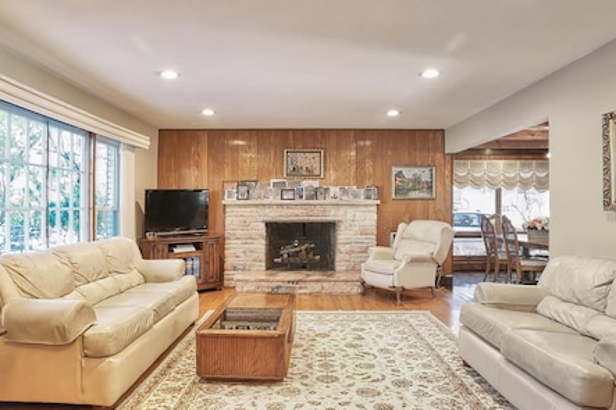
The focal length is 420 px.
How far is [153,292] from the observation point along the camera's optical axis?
3688 mm

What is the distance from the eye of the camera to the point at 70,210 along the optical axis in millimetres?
4469

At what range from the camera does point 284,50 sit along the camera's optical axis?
3194 mm

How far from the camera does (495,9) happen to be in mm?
2508

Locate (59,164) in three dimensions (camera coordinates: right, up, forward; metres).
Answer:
(-2.57, 0.41, 4.29)

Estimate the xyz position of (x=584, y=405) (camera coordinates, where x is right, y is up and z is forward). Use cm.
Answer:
(128, -93, 195)

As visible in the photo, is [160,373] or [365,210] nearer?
[160,373]

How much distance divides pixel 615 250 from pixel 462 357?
1321 mm

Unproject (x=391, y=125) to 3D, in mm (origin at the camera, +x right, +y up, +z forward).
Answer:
(1255, 1194, 6353)

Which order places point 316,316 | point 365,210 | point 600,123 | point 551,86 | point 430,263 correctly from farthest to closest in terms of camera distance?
point 365,210 → point 430,263 → point 316,316 → point 551,86 → point 600,123

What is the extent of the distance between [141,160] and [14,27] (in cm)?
334

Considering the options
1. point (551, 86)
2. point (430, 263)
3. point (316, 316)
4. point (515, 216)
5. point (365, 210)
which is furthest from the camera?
point (515, 216)

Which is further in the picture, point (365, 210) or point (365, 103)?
point (365, 210)

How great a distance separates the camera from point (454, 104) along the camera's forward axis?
5.00 m

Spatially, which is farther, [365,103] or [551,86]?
[365,103]

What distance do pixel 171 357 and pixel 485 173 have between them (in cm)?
648

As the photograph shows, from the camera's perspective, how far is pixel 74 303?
253 centimetres

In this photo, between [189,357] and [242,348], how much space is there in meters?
0.78

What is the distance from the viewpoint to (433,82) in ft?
13.3

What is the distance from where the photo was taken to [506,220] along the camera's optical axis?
5.65 meters

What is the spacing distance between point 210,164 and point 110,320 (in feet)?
13.6

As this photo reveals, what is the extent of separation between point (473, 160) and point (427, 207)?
69.3 inches

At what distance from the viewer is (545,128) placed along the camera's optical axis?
6192 mm
